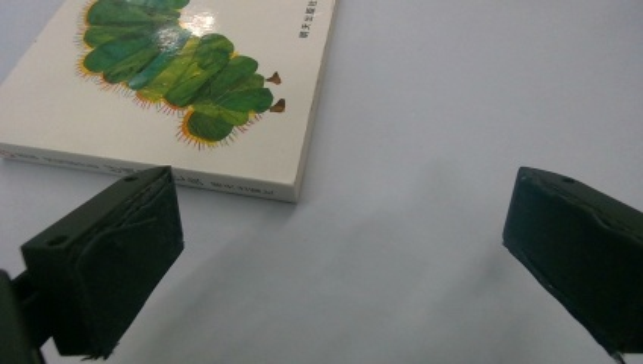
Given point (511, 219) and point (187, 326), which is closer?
point (511, 219)

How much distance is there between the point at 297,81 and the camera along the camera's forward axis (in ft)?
0.434

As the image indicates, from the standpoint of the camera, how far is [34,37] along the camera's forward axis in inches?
6.58

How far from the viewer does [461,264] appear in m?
0.118

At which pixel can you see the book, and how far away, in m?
(175, 84), 0.133 m

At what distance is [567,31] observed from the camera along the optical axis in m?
0.162

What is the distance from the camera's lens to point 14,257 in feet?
0.400

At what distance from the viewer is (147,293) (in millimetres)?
71

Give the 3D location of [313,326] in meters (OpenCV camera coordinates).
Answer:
(-0.003, 0.049, 0.111)

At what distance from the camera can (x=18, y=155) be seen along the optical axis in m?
0.133

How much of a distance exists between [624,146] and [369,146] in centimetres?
10.6

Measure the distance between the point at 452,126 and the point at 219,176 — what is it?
0.098 m

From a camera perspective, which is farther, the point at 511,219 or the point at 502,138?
the point at 502,138

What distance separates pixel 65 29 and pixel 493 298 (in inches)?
8.25

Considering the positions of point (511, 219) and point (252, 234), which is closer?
point (511, 219)

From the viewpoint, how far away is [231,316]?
112mm

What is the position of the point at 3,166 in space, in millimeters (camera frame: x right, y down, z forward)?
(-134, -7, 138)

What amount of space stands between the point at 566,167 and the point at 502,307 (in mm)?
64
